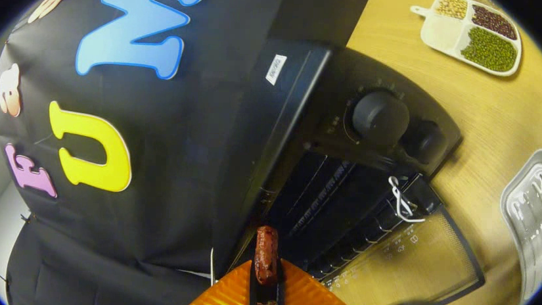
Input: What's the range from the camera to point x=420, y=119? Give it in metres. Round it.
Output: 0.13 metres
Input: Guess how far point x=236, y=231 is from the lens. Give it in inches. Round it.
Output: 7 inches
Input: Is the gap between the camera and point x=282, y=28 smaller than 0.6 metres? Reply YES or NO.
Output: YES
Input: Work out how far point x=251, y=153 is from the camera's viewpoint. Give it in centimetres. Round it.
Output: 19 centimetres
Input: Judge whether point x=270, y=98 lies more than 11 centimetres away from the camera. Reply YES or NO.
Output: YES
